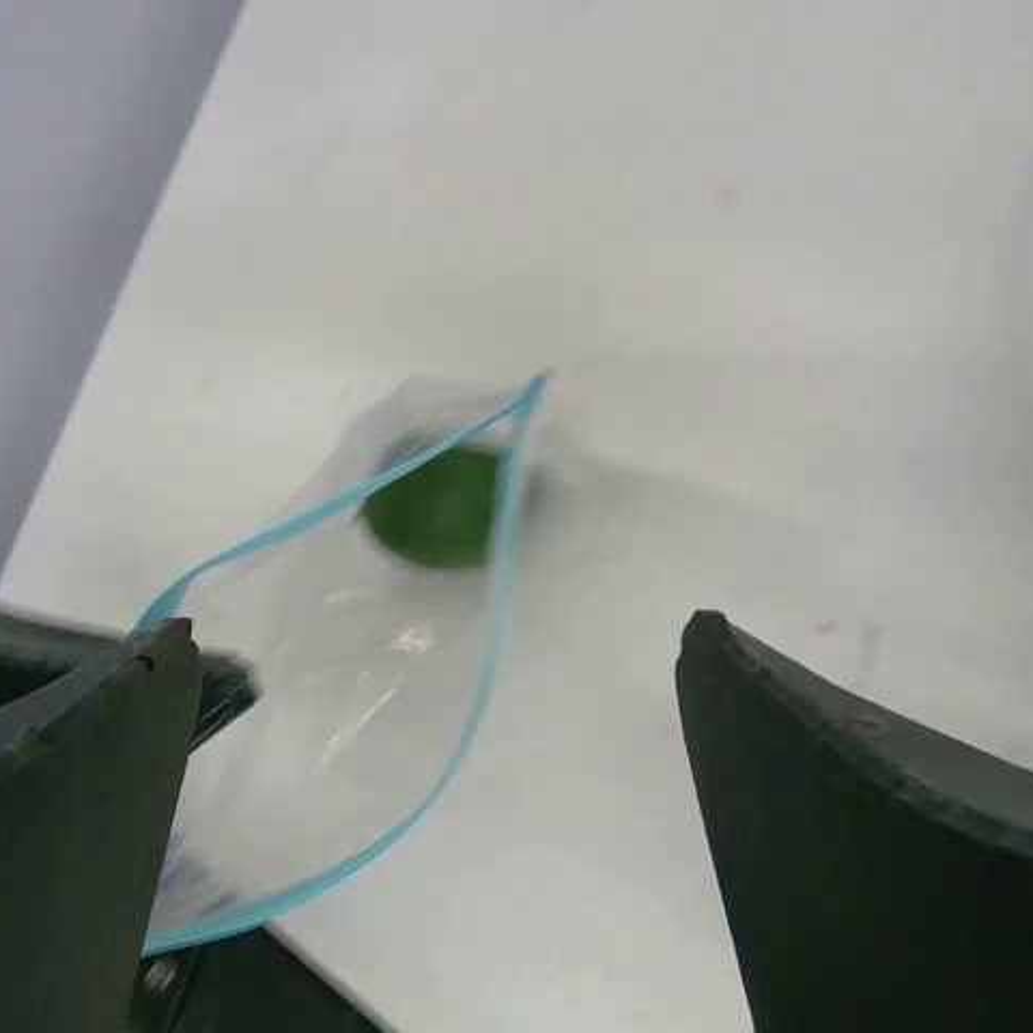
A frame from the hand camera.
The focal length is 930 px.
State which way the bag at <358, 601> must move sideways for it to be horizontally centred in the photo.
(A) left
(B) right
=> B
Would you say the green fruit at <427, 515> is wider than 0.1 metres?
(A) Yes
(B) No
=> B
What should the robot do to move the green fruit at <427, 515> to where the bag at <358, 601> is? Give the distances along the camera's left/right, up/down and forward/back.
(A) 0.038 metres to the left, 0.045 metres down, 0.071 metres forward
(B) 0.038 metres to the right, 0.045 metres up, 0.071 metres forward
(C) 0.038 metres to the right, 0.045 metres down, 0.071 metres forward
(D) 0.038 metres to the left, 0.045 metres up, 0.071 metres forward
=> A
